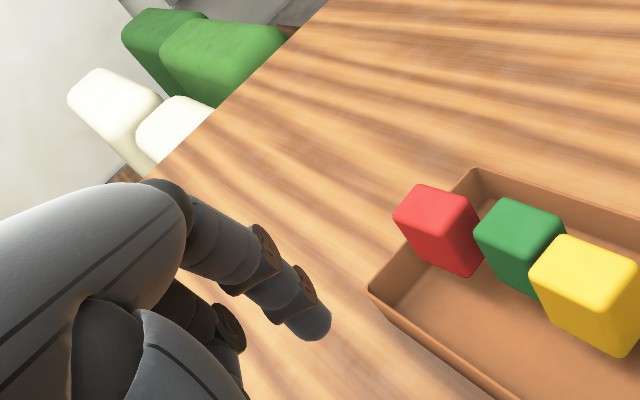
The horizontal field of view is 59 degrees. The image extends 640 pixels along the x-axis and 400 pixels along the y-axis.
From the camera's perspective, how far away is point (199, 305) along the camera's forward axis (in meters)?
0.163

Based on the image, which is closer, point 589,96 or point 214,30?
point 589,96

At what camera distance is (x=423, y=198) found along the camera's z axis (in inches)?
14.94

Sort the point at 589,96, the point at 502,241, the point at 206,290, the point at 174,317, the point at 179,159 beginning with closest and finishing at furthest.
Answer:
the point at 174,317
the point at 502,241
the point at 589,96
the point at 206,290
the point at 179,159

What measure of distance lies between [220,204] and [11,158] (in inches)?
98.66

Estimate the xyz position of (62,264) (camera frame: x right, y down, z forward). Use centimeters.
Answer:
(-3.8, 1.0, 8.3)

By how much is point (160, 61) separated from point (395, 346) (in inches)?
73.57

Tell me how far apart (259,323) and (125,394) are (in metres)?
0.462

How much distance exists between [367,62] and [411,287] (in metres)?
0.396

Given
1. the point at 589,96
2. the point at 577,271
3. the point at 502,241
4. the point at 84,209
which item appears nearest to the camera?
the point at 84,209

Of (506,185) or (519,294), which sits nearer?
(519,294)

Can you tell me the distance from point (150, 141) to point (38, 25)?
5.156ft

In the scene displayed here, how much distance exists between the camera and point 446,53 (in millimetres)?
671

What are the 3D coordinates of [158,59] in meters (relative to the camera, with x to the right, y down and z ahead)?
(-0.597, -0.519, 2.070)

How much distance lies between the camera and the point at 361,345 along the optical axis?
1.486ft

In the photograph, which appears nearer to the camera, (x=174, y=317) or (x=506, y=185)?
(x=174, y=317)

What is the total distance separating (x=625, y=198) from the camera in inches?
16.35

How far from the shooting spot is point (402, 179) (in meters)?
0.561

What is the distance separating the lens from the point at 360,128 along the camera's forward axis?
0.661m

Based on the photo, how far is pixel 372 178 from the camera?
588 millimetres

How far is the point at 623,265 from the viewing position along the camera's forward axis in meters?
0.275

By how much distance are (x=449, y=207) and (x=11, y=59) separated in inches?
112.00

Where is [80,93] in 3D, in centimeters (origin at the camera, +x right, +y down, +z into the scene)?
(-88.1, -39.2, 206.0)
